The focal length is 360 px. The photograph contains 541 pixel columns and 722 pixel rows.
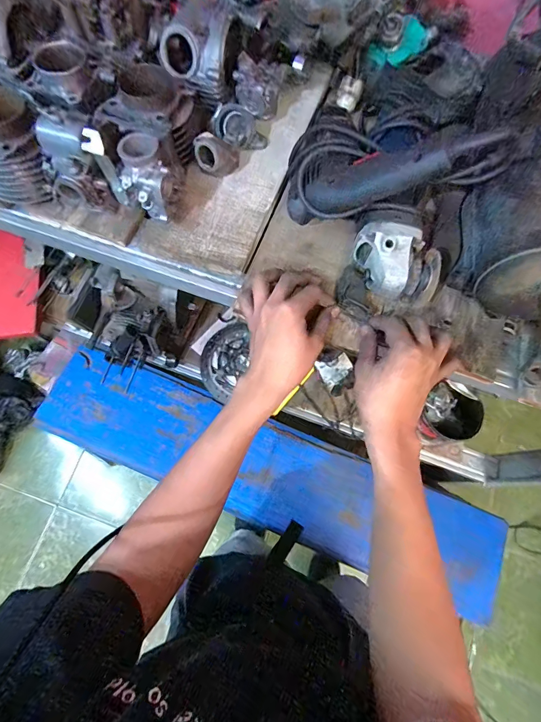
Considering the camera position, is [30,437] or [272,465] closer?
[272,465]

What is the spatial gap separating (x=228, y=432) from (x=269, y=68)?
0.523 metres

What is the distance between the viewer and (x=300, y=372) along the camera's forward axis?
15.31 inches

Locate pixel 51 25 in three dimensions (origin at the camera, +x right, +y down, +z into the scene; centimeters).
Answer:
(-31.8, -48.7, 51.8)

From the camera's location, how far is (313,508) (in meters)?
0.918

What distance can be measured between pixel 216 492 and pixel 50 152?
1.410 feet

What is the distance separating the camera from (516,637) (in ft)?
3.860

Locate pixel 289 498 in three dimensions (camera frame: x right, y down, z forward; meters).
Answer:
(0.049, 0.363, 0.941)

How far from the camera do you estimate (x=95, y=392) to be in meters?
0.983

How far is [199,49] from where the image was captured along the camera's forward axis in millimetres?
476

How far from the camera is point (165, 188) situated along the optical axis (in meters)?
0.411

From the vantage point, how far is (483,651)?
119.3cm

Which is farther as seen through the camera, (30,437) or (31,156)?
(30,437)

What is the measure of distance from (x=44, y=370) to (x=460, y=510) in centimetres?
142.0

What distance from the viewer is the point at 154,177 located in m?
0.406

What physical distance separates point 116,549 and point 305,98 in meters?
0.666

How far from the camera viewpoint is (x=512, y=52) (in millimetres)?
445

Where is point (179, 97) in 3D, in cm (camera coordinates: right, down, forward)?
(-11.8, -34.1, 46.1)

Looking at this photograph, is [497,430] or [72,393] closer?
[72,393]

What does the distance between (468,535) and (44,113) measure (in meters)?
1.191

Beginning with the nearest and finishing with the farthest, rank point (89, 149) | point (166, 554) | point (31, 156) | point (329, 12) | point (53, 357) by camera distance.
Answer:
point (166, 554)
point (89, 149)
point (31, 156)
point (329, 12)
point (53, 357)

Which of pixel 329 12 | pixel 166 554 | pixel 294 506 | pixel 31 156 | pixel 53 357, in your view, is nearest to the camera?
pixel 166 554

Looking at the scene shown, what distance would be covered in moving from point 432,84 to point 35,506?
1.659 meters
